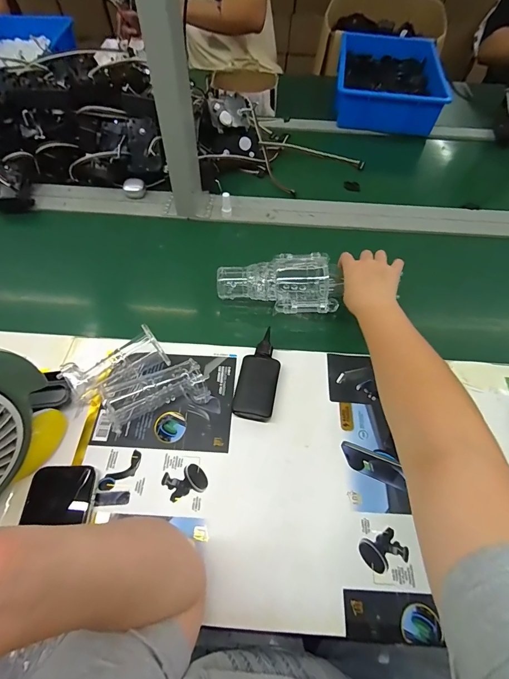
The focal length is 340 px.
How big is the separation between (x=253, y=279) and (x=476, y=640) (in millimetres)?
466

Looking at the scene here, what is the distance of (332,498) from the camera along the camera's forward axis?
16.59 inches

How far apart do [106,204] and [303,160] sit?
1.502ft

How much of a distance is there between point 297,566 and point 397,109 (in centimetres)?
101.4

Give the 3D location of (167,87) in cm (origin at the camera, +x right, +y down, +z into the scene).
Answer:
(-12.9, -37.3, 50.6)

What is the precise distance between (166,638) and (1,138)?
35.06 inches

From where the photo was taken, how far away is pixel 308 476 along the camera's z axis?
0.435 metres

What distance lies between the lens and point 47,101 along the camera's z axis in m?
0.689

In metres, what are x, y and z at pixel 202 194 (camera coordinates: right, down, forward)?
(-0.111, -0.312, 0.734)

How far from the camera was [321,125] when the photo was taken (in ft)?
3.004

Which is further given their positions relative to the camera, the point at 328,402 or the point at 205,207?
the point at 205,207

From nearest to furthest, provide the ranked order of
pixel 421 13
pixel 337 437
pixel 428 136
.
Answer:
pixel 337 437 → pixel 428 136 → pixel 421 13

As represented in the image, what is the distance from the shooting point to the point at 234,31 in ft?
3.504

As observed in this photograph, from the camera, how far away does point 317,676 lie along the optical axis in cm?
37.5

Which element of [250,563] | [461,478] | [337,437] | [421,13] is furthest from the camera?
[421,13]

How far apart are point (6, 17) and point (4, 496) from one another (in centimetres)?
141.9

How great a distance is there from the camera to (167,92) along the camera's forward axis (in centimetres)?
51.1

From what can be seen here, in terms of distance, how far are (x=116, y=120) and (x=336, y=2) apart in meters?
1.177

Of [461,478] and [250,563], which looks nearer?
[461,478]

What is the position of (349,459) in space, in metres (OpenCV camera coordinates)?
(0.125, 0.158, 0.448)

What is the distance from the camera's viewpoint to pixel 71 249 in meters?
0.836

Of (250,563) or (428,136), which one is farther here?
(428,136)

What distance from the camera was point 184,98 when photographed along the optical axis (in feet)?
1.766
